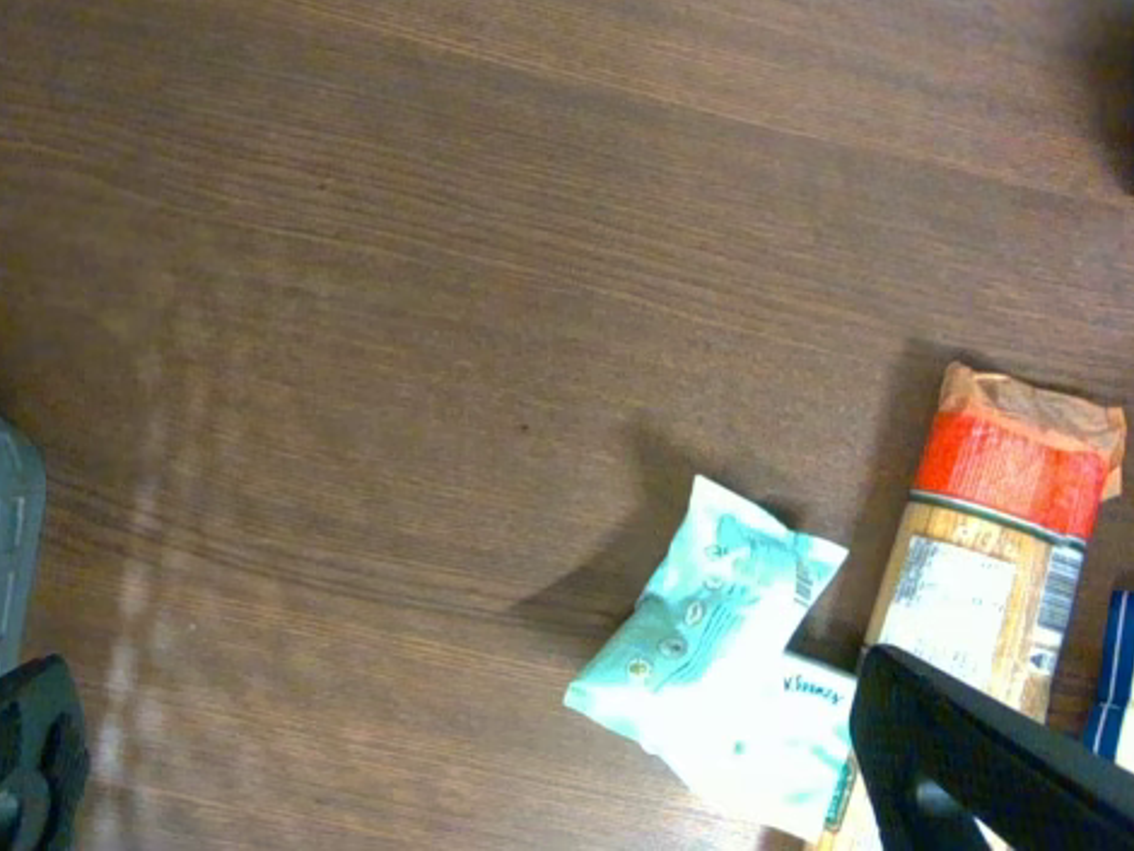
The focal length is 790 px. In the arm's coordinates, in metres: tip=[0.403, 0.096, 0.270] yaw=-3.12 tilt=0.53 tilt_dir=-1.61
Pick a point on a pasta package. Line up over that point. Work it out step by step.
Pasta package: pixel (1026, 444)
Going straight down, the gripper lands at: (449, 532)
Error right in the picture ≈ 0.263 m
Error up in the picture ≈ 0.042 m
Picture right, in the arm's axes = (cos(yaw), sin(yaw)) = (cos(-3.12), sin(-3.12)) = (-1.000, -0.022)
Picture up, in the arm's axes = (-sin(yaw), cos(yaw)) = (0.022, -1.000)
Move = error right × picture right + error up × picture up = 0.263 × (-1.000, -0.022) + 0.042 × (0.022, -1.000) = (-0.262, -0.048) m
Target = tip + move = (0.403, 0.096) + (-0.262, -0.048) = (0.141, 0.048) m
Length of the move = √((-0.262)² + (-0.048)²) = 0.266 m
Lined up before the move (within 0.02 m)? 0.266 ≥ 0.02, so no
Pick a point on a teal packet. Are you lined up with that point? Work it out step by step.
Teal packet: pixel (681, 683)
Going straight down, the gripper lands at: (449, 532)
Error right in the picture ≈ 0.100 m
Error up in the picture ≈ -0.062 m
Picture right, in the arm's axes = (cos(yaw), sin(yaw)) = (cos(-3.12), sin(-3.12)) = (-1.000, -0.022)
Picture up, in the arm's axes = (-sin(yaw), cos(yaw)) = (0.022, -1.000)
Move = error right × picture right + error up × picture up = 0.100 × (-1.000, -0.022) + (-0.062) × (0.022, -1.000) = (-0.101, 0.060) m
Target = tip + move = (0.403, 0.096) + (-0.101, 0.060) = (0.302, 0.156) m
Length of the move = √((-0.101)² + 0.060²) = 0.117 m
Lined up (within 0.02 m)? 0.117 ≥ 0.02, so no
